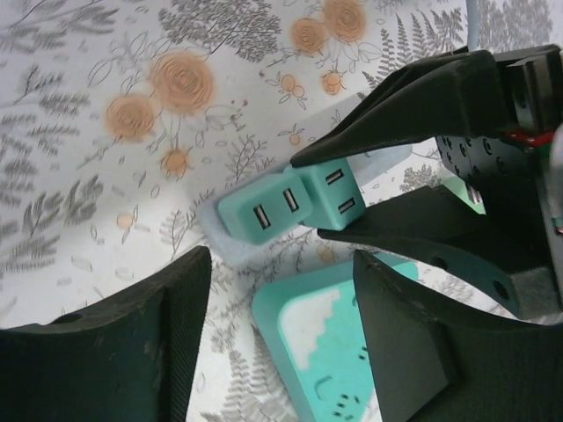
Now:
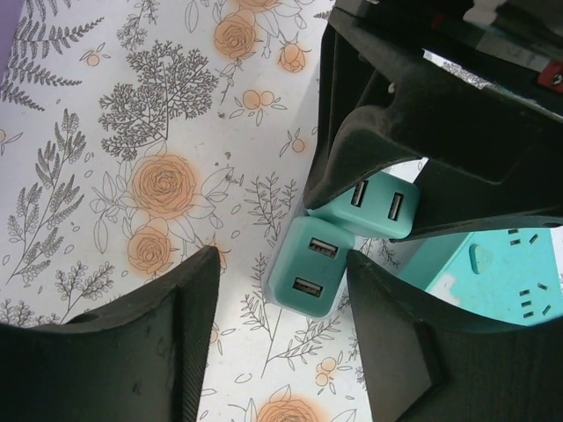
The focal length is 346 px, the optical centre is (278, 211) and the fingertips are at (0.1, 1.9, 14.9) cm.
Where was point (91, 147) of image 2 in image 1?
[150, 6]
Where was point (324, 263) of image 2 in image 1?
[284, 210]
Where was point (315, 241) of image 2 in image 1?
[287, 192]
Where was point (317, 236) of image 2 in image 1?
[291, 189]
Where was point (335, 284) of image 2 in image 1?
[281, 229]
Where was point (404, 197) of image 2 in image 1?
[354, 205]
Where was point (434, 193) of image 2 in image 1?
[372, 217]
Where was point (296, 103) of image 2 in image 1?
[313, 111]
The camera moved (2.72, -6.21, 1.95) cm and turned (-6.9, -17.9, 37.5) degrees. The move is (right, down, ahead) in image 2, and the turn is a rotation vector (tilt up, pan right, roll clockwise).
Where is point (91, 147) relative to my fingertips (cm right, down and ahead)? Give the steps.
In image 1: (150, 6)
Lens distortion: small
With the camera's turn undone = (150, 6) rotated by (6.9, 17.9, -37.5) degrees = (149, 61)
Disparity in y = 61 − 147 = -86 px
Pixels from centre = 61 − 211 = -150 px
Depth = (focal length × move down − pixels from centre × move ahead) / disparity = (346 × (-6.21) − (-150) × 1.95) / (-86) = (-2148.66 − (-292.5)) / (-86) = -1856.16 / (-86) = 21.6 cm
Right of the camera ≈ -11.8 cm
Down from the camera ≈ -4.1 cm
Offset = (right, down, depth) − fingertips = (-11.8, -4.1, 21.6) − (0.1, 1.9, 14.9) = (-11.9, -6.0, 6.7) cm
If I closed now, would that point be between the fingertips? no
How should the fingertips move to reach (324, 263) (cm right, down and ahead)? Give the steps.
In image 1: (284, 210)
Lens distortion: small
With the camera's turn undone = (284, 210) rotated by (6.9, 17.9, -37.5) degrees = (373, 130)
Disparity in y = 130 − 263 = -133 px
Pixels from centre = 130 − 211 = -81 px
Depth = (focal length × move down − pixels from centre × move ahead) / disparity = (346 × (-6.21) − (-81) × 1.95) / (-133) = (-2148.66 − (-157.95)) / (-133) = -1990.71 / (-133) = 15.0 cm
Right of the camera = (x − centre x) × depth / focal length = (324 − 278) × 15.0 / 346 = 2.0 cm
Down from the camera = (y − centre y) × depth / focal length = (263 − 211) × 15.0 / 346 = 2.3 cm
Offset = (right, down, depth) − fingertips = (2.0, 2.3, 15.0) − (0.1, 1.9, 14.9) = (1.9, 0.4, 0.1) cm
If I closed now, would that point be between the fingertips? yes
